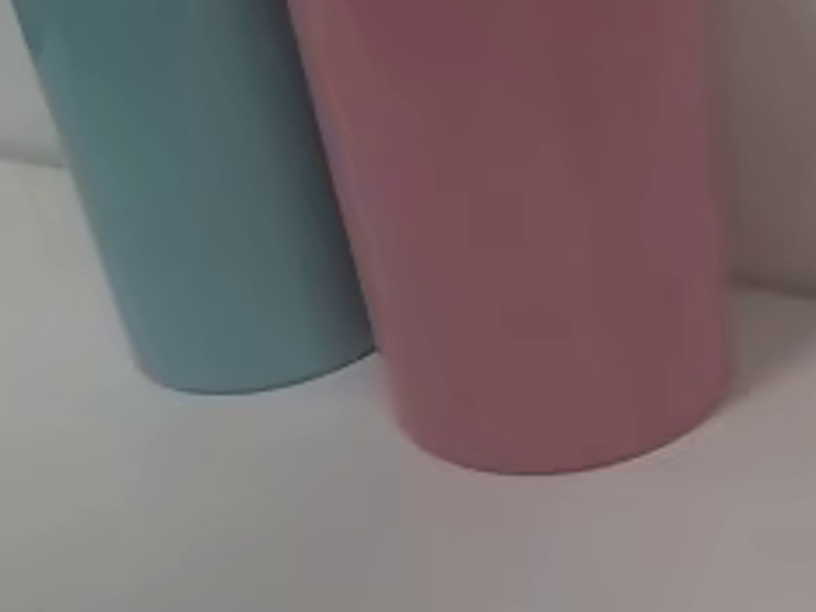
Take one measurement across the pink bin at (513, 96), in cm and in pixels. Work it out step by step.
Actual size: about 14.0 cm
Edge pixels: (339, 182), (711, 116)
Apparent size = sqrt((711 - 339)^2 + (182 - 116)^2) = 378 px
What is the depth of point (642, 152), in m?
0.485
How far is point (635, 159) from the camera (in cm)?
48.5
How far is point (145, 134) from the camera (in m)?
0.571
